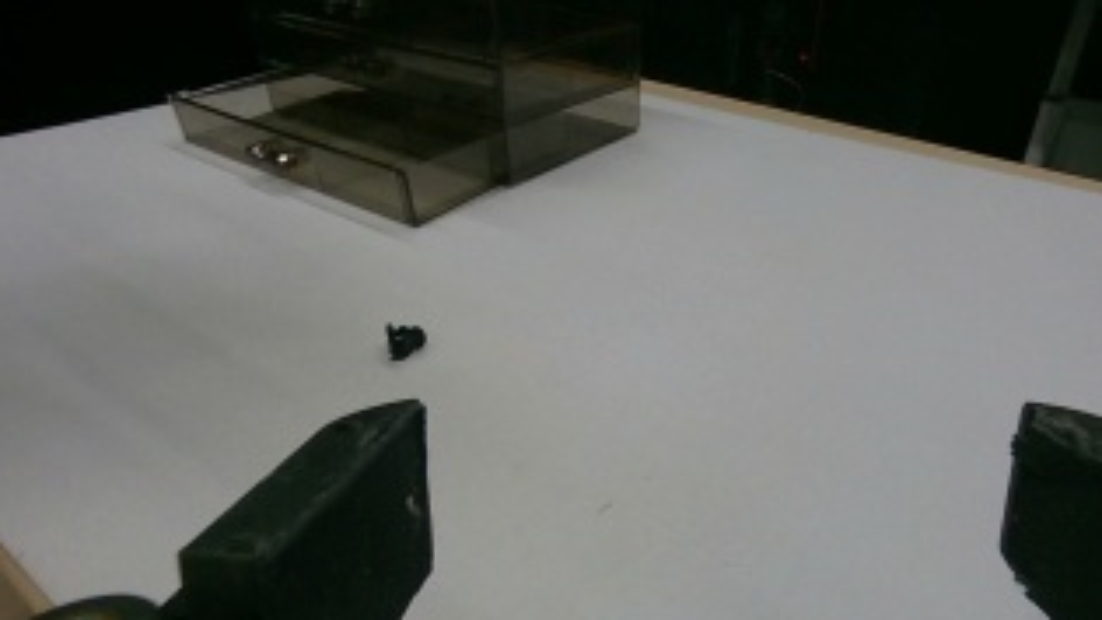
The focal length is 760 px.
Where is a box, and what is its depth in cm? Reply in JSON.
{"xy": [456, 78], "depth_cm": 43.2}
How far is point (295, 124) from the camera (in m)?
0.522
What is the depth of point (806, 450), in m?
0.263
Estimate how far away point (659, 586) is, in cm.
21.6
